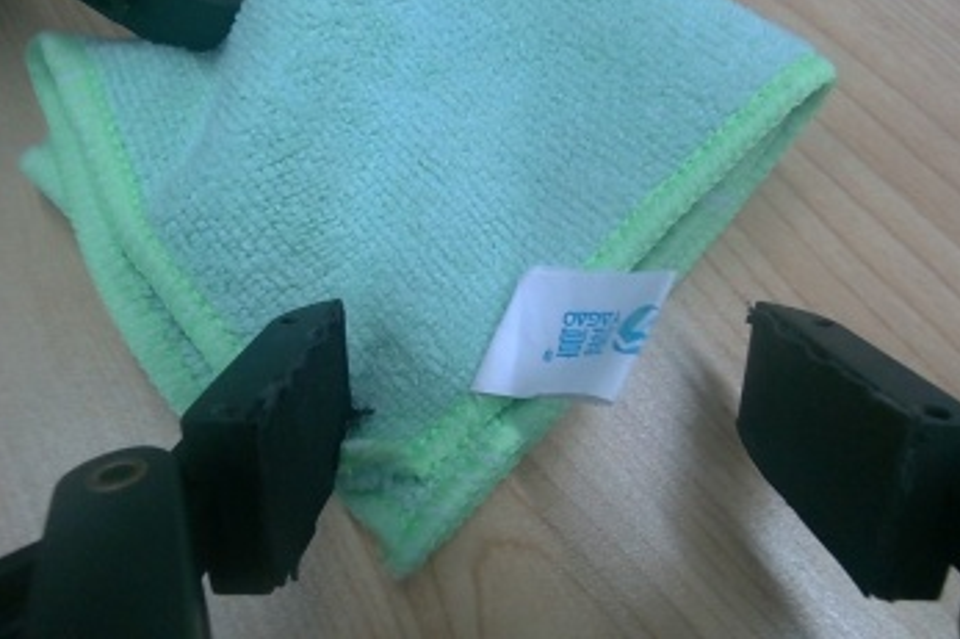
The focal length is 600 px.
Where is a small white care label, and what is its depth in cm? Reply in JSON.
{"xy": [582, 313], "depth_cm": 9.1}
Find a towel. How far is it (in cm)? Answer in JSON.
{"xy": [435, 134], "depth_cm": 10.8}
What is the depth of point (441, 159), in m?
0.11
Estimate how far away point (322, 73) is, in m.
0.11
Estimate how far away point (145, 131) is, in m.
0.11
